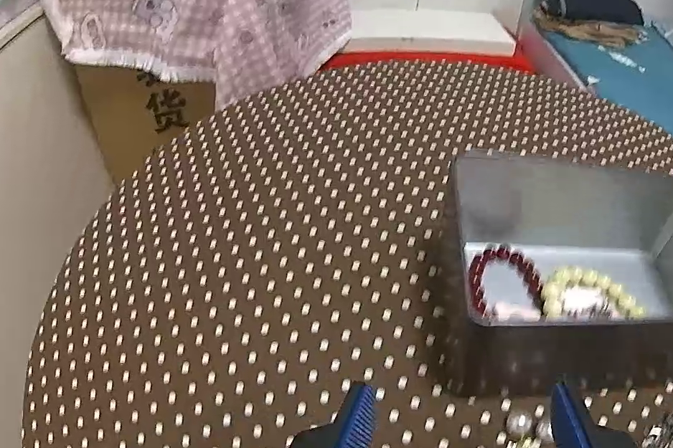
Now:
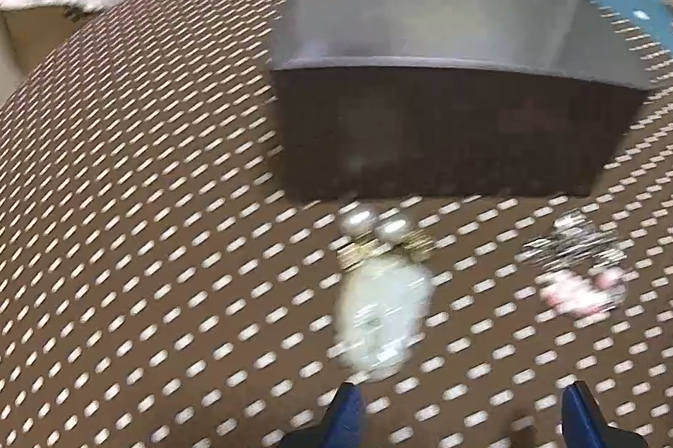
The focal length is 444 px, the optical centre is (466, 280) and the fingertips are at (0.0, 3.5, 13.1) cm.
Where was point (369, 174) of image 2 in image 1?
[520, 374]
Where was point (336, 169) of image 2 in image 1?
[494, 370]
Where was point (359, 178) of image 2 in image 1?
[513, 377]
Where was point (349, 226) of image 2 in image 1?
[511, 427]
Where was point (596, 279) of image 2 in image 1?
out of view
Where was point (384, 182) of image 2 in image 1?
[531, 380]
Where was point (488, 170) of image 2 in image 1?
[615, 365]
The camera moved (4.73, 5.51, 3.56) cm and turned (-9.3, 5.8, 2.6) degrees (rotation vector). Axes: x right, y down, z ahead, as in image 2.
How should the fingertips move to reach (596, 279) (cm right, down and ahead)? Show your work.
In image 1: out of view, so can't triangulate
Depth by eye ≈ 18.2 cm
Right of the camera ≈ 5.5 cm
Down from the camera ≈ 0.0 cm
Offset = (right, down, depth) - fingertips = (5.5, 0.0, 18.2) - (0.0, 3.5, 13.1) = (5.5, -3.5, 5.1) cm
Would the fingertips close on that exact spot? no
